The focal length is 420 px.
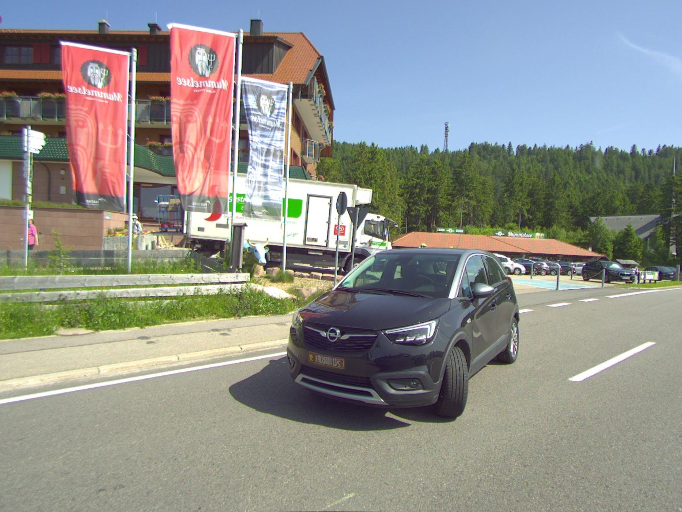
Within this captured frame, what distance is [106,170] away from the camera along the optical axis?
10.8 meters

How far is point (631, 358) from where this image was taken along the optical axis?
6423mm

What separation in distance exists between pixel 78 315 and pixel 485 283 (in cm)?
670

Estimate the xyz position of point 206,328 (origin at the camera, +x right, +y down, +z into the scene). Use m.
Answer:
(-2.37, 1.22, 7.27)

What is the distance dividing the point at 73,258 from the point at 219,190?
15.7 ft

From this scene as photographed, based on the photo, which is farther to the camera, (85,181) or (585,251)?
(585,251)

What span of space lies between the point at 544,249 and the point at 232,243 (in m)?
80.0

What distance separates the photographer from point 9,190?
76.3ft

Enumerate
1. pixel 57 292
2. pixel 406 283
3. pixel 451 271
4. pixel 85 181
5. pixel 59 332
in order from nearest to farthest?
1. pixel 451 271
2. pixel 406 283
3. pixel 59 332
4. pixel 57 292
5. pixel 85 181

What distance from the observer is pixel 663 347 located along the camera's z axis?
726 centimetres

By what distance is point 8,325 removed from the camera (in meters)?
6.35

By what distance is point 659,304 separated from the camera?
14148 millimetres

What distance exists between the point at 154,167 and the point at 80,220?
6.23 meters

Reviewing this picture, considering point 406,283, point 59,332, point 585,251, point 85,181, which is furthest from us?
point 585,251

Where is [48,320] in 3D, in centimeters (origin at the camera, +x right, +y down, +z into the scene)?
(-476, 101, 671)

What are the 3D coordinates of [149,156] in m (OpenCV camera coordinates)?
(-11.34, -5.62, 24.58)

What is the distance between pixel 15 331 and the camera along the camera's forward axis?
618 centimetres

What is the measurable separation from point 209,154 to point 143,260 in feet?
12.4

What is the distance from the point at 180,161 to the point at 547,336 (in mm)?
8267

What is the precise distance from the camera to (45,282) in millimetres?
7062

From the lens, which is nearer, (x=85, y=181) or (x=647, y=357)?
(x=647, y=357)

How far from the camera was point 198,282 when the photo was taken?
872 cm

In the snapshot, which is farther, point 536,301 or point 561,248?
point 561,248
